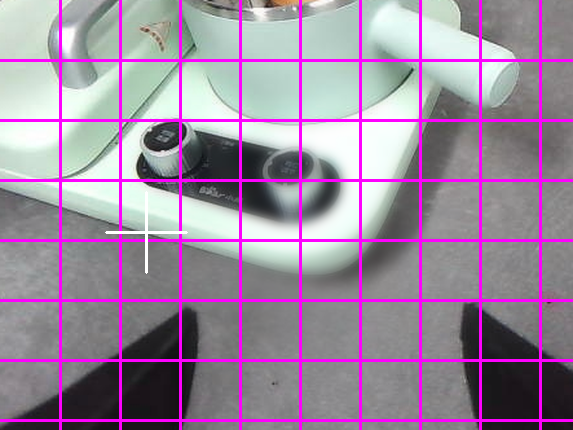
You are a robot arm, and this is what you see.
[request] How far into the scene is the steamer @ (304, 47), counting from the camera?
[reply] roughly 32.2 centimetres
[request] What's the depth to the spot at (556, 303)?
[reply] roughly 32.5 centimetres
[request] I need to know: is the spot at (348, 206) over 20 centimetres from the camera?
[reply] yes
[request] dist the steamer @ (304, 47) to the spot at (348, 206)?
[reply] roughly 9.3 centimetres
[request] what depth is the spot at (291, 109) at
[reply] roughly 36.2 centimetres
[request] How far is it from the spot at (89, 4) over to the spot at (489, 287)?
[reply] roughly 29.9 centimetres
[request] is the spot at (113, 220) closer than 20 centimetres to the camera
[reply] no
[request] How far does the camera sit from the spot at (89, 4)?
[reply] roughly 36.9 centimetres
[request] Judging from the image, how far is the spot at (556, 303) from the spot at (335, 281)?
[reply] roughly 12.8 centimetres
